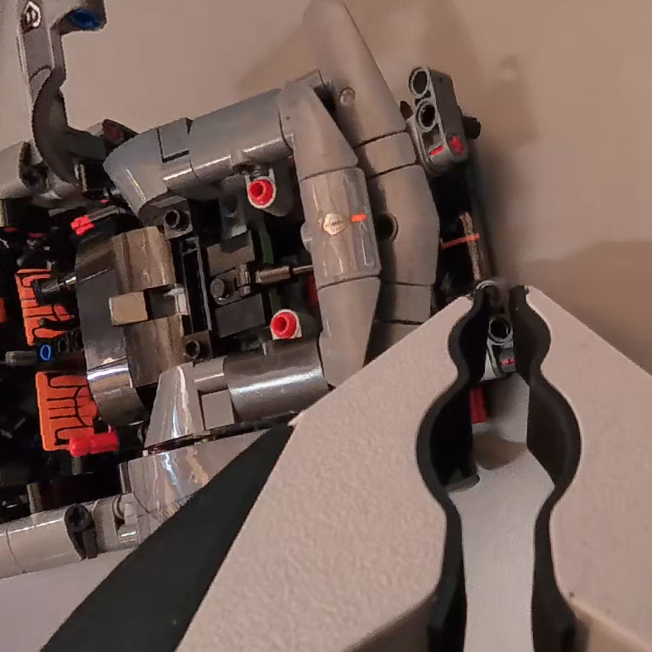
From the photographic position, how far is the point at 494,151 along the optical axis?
169mm

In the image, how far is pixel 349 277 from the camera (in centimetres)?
14.3

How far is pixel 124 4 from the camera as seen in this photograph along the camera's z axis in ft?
0.90

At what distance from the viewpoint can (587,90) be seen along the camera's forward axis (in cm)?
15.3

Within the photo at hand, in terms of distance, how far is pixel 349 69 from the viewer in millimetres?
158

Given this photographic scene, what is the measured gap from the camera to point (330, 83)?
16.1 cm

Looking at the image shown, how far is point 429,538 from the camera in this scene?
0.07m

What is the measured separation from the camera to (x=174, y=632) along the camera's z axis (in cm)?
7.2
